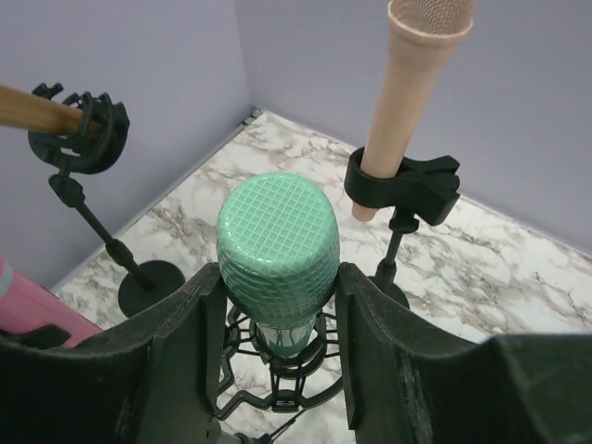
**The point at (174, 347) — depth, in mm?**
78 mm

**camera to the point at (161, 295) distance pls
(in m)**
0.587 m

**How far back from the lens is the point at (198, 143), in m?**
0.805 m

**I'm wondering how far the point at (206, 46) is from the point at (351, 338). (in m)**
0.731 m

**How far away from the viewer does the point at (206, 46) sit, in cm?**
70.5 cm

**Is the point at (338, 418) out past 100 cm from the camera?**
No

